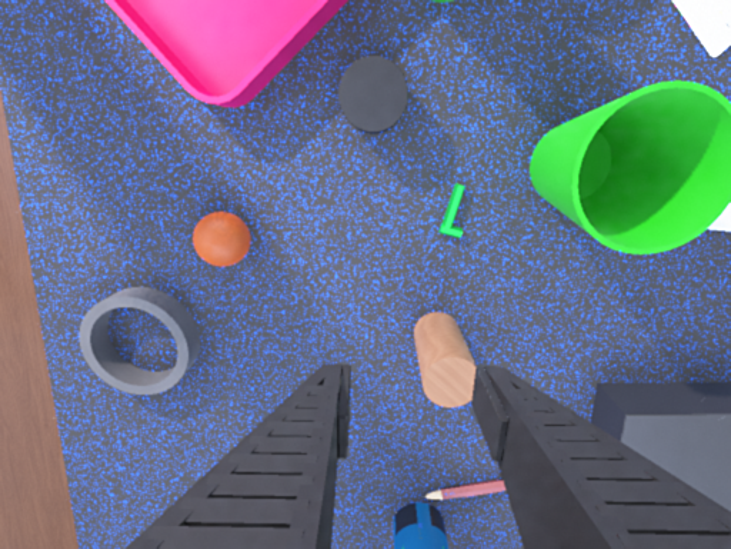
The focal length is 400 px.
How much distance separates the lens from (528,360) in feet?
1.20

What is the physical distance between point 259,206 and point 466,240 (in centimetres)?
17.3

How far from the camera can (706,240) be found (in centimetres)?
32.6

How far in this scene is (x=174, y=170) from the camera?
0.32 meters

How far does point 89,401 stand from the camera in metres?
0.39

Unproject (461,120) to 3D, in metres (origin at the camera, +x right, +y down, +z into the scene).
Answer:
(0.073, -0.117, 0.305)

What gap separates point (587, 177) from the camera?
0.31 m

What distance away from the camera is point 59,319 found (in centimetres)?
36.7

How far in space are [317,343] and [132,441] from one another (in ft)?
0.73

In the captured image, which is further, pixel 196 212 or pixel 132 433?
pixel 132 433

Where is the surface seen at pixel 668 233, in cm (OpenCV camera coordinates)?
(17.7, -2.4, 23.4)

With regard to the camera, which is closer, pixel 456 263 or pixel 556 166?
pixel 556 166

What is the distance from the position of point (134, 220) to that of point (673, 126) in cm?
39.2

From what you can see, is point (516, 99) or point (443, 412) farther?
point (443, 412)

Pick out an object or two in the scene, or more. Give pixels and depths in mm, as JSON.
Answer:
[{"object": "box", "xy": [674, 429], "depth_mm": 327}, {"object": "hex key", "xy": [451, 213], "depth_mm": 319}, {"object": "pencil", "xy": [467, 491], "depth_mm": 400}, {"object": "ball", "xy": [222, 239], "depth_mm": 297}, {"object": "cylinder", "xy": [444, 360], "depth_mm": 278}, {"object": "cup", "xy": [641, 166], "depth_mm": 277}]

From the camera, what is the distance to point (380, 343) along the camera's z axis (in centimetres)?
36.4

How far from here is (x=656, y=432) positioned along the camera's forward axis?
0.33 meters

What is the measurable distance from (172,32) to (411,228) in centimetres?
22.8
